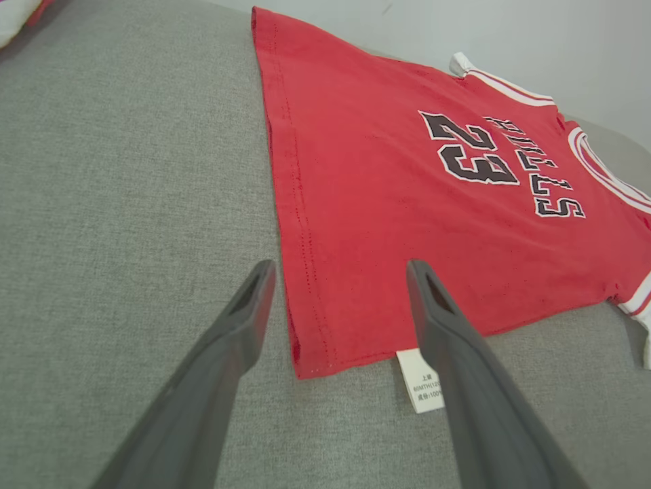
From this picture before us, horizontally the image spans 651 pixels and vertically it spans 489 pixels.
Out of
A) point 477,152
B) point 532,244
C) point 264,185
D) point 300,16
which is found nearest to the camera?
point 264,185

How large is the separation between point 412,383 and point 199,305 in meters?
0.11

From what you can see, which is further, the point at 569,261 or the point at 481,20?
the point at 481,20

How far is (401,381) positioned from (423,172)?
14.8 cm

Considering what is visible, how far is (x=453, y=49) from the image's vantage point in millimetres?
550

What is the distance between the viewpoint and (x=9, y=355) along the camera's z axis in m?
0.13

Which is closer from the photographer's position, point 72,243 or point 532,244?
point 72,243

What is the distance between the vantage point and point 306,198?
0.20 meters

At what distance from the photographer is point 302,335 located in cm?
16.4

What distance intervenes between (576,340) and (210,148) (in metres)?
0.28

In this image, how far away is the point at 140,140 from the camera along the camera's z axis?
19.2cm

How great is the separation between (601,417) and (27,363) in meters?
0.32

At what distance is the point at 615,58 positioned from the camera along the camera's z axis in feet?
1.91

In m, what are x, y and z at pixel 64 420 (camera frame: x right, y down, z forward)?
(-0.102, 0.069, 0.129)

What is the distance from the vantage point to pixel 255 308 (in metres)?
0.09

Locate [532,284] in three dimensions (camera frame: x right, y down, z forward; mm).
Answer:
(143, 28, 223)

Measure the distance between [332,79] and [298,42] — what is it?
0.05 m

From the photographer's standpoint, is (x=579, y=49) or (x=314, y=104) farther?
(x=579, y=49)

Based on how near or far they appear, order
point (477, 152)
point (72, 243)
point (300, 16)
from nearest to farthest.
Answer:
point (72, 243)
point (477, 152)
point (300, 16)

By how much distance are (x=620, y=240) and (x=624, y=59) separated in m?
0.56

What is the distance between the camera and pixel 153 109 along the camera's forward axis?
0.681 feet

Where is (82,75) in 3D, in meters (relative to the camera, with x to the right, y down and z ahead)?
(-0.156, -0.108, 0.207)

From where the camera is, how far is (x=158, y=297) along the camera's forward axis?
15.7 cm
